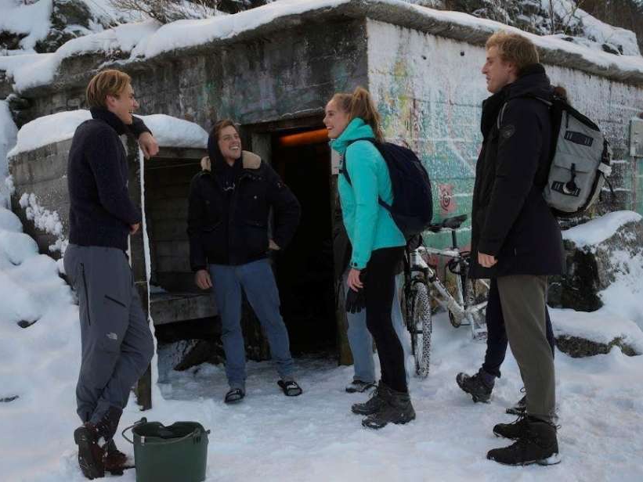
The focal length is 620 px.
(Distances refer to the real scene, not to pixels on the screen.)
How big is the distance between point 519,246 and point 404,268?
1.69 metres

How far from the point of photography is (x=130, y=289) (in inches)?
127

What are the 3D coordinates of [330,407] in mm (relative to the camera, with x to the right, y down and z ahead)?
(57, 1145, 4249)

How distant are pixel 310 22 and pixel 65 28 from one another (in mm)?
7460

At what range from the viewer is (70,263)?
3.09 metres

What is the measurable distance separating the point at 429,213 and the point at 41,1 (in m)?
10.4

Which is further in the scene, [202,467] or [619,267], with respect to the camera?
[619,267]

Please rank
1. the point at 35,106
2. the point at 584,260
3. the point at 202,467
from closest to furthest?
1. the point at 202,467
2. the point at 584,260
3. the point at 35,106

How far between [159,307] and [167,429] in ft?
9.67

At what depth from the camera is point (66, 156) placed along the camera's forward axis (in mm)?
4753

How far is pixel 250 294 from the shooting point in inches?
182

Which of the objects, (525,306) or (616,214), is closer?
(525,306)

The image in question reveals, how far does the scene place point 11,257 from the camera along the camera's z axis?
201 inches

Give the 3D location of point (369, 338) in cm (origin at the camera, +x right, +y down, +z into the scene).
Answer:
(33, 69, 436)

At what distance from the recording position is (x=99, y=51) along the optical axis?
6.68 metres

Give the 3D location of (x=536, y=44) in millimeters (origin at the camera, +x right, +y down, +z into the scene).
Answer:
(2296, -2098, 6737)

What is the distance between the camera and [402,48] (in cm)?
542

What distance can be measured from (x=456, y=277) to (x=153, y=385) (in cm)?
311

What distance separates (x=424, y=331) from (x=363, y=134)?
168 cm

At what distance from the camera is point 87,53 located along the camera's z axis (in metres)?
6.77

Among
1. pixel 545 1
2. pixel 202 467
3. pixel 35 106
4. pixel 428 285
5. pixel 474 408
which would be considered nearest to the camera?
pixel 202 467

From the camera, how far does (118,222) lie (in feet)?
10.3
